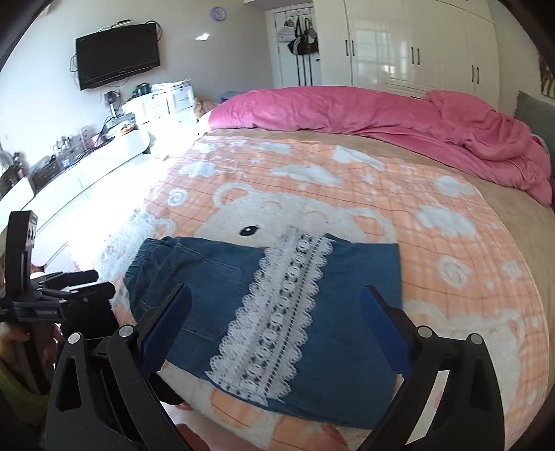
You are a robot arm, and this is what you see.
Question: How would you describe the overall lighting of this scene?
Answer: Bright indoor lighting

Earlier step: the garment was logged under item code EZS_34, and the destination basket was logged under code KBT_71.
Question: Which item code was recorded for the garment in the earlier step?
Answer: EZS_34

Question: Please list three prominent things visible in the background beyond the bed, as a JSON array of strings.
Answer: ["wall-mounted television", "white cabinets", "dark bags hanging on a door"]

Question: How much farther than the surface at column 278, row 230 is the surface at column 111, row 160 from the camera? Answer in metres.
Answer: 0.688 meters

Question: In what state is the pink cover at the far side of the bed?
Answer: The pink cover is rumpled and pushed into a loose heap.

